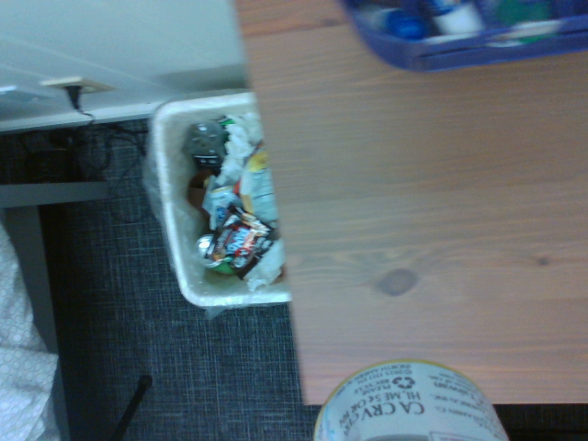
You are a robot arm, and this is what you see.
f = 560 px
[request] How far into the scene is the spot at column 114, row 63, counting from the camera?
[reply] Roughly 83.7 centimeters
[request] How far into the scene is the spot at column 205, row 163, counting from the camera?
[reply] Roughly 95.7 centimeters
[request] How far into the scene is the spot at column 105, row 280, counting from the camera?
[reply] Roughly 139.5 centimeters
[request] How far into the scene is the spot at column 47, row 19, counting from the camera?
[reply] Roughly 59.8 centimeters
